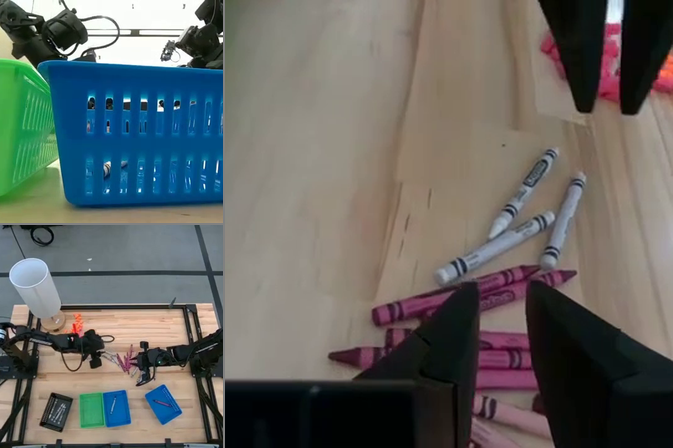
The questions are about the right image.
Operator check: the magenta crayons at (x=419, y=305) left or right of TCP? left
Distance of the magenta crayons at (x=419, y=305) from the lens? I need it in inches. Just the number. 7
